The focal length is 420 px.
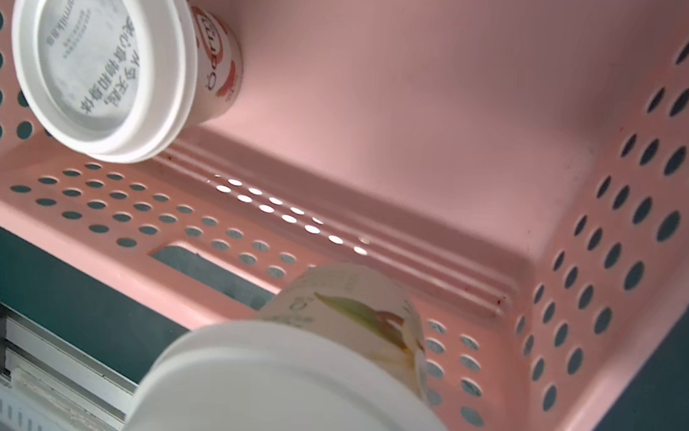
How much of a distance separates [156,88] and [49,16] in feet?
0.162

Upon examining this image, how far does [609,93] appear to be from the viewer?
19.0 centimetres

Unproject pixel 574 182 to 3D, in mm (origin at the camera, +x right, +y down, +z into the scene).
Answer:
(91, -11, 199)

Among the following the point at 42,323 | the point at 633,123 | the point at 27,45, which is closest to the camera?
the point at 27,45

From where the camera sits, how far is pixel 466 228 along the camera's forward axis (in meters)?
0.209

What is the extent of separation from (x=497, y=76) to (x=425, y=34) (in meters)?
0.033

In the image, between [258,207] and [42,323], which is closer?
[258,207]

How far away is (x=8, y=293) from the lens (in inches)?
10.87

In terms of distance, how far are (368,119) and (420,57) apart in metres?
0.031

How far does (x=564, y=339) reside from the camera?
6.42 inches

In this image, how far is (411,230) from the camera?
8.42 inches

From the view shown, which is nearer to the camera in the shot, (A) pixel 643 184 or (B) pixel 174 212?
(A) pixel 643 184

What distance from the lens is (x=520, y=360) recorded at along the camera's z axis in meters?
0.180

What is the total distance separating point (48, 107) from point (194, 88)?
58 millimetres

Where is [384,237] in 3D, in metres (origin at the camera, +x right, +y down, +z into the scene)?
(0.018, 0.011, 0.217)

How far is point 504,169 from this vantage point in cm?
20.2

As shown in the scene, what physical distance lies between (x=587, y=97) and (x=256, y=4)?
144 millimetres

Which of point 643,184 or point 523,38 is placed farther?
point 523,38

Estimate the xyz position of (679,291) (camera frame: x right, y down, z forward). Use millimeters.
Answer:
(82, 19, 126)

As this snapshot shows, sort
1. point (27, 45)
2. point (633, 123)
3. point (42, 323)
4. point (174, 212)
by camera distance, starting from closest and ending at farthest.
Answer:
point (27, 45) → point (633, 123) → point (174, 212) → point (42, 323)

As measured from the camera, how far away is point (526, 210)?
204 mm

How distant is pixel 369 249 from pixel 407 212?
25 millimetres

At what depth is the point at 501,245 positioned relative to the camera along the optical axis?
208 millimetres
